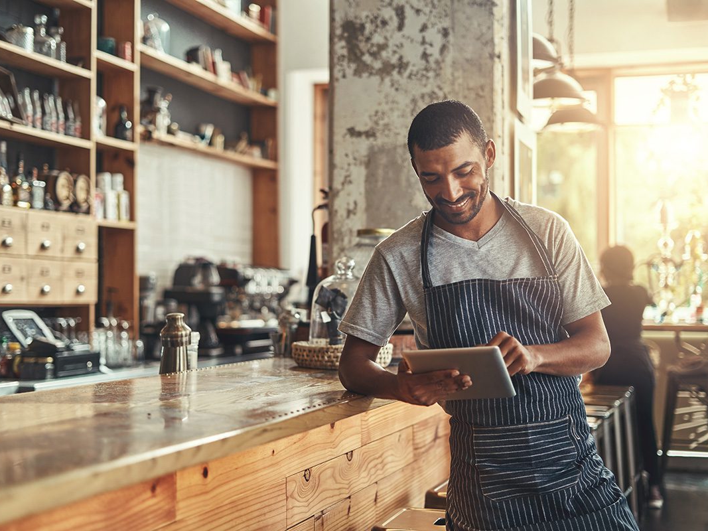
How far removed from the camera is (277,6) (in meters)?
7.41

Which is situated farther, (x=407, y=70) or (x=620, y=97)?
(x=620, y=97)

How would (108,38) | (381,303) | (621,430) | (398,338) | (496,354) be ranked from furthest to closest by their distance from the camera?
(108,38)
(621,430)
(398,338)
(381,303)
(496,354)

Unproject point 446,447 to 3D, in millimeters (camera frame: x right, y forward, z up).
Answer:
(333, 3050, -653)

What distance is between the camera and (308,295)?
12.6ft

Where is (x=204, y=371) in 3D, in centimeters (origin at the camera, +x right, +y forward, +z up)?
(-43, 245, -30)

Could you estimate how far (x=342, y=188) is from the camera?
342 centimetres

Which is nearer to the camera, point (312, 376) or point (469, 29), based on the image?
point (312, 376)

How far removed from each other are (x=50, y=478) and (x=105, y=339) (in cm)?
394

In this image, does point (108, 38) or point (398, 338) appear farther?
point (108, 38)

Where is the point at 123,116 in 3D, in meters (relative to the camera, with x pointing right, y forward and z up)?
(-1.48, 5.45, 0.95)

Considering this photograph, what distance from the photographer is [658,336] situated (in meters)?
6.66

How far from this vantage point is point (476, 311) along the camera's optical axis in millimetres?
1706

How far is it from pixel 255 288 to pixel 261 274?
5.4 inches

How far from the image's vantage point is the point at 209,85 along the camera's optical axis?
21.5 feet

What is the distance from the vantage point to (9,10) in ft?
16.0

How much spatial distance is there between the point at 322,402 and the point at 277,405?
111 millimetres

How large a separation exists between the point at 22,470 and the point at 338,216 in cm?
240

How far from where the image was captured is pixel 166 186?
6289 mm

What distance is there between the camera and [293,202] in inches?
291

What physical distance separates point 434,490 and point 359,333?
0.92m

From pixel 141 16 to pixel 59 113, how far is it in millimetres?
1437

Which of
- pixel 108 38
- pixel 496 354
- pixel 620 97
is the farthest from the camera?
pixel 620 97
